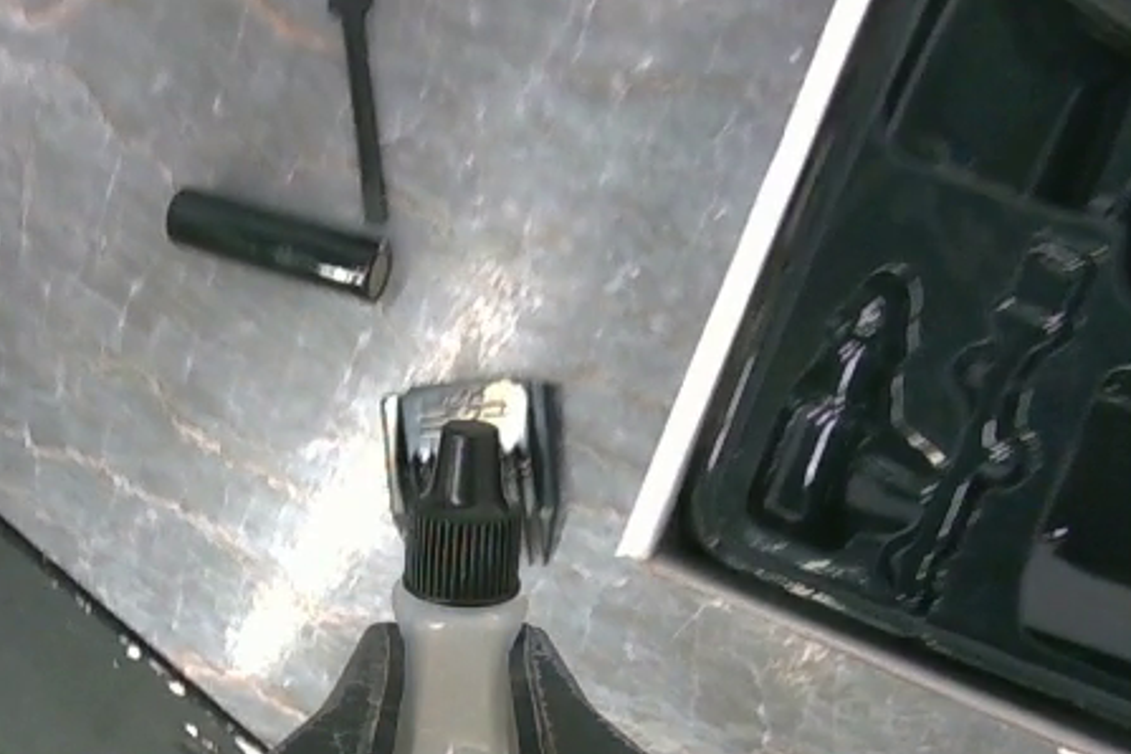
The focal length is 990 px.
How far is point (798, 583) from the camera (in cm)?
22.0
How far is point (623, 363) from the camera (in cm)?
27.9
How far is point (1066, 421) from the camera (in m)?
0.209
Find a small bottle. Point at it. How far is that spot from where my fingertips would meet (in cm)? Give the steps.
Where the fingertips would meet: pixel (463, 649), depth ≈ 14.9 cm
Small bottle: pixel (461, 608), depth ≈ 13.4 cm
Ahead = object depth − fingertip depth = 13.4 − 14.9 = -1.5 cm
Right of the fingertips ≈ 0.0 cm
Down from the fingertips ≈ -0.8 cm
Distance = √(ahead² + right² + down²) = √((-1.5)² + 0.0² + (-0.8)²) = 1.7 cm
